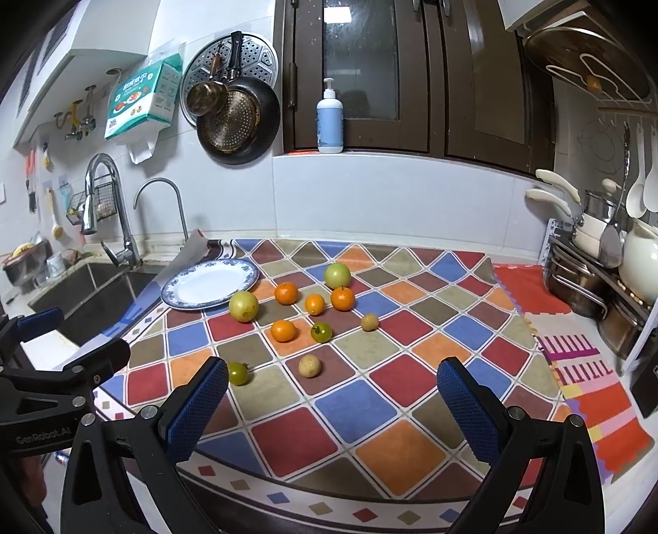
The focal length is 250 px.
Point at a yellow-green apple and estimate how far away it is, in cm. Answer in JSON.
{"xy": [244, 306], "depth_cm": 37.3}
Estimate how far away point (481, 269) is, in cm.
52.8
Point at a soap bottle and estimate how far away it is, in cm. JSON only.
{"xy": [330, 119], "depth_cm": 48.2}
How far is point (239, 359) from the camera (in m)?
0.321
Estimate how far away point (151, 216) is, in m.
0.658
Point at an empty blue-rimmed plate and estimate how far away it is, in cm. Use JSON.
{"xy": [209, 283], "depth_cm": 50.4}
